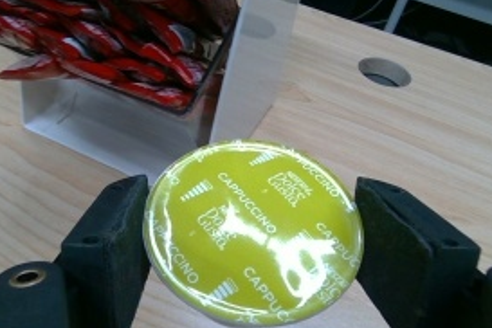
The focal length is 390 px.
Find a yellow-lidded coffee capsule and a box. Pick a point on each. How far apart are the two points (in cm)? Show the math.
Yellow-lidded coffee capsule: pixel (253, 231), depth ≈ 8.2 cm
Box: pixel (136, 136), depth ≈ 26.9 cm
Gap in the image plane ≈ 8.0 cm
Depth gap = 26.9 − 8.2 = 18.7 cm
Total distance = √(gap in the image plane² + depth gap²) = √(8.0² + 18.7²) = 20.3 cm
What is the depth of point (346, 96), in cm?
33.3
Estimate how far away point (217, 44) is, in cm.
19.7
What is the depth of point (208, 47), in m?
0.195
